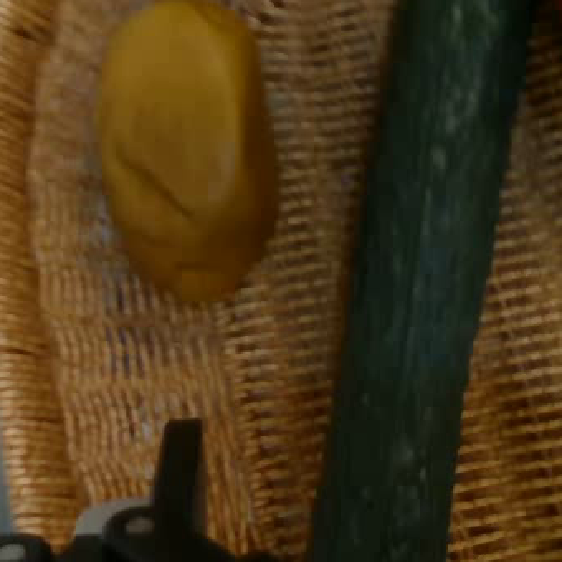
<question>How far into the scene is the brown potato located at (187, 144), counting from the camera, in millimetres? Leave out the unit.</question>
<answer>285</answer>
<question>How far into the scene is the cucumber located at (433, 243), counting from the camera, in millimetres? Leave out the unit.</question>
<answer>269</answer>
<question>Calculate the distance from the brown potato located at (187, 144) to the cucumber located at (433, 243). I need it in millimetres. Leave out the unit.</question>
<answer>75</answer>
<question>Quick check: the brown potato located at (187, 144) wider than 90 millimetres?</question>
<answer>no</answer>
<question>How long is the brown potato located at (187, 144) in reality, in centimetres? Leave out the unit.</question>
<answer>9.1</answer>
